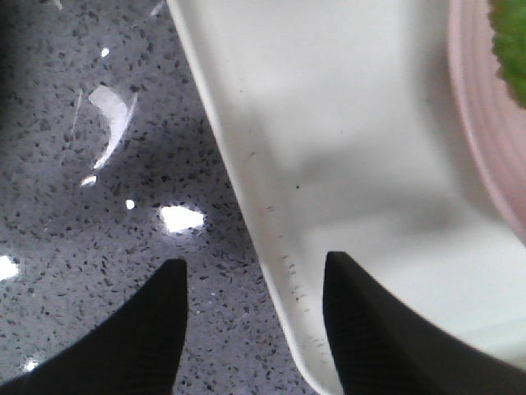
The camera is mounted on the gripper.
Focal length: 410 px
how far is the hand from the pink plate at the finger tips
Give it in m. -> 0.094
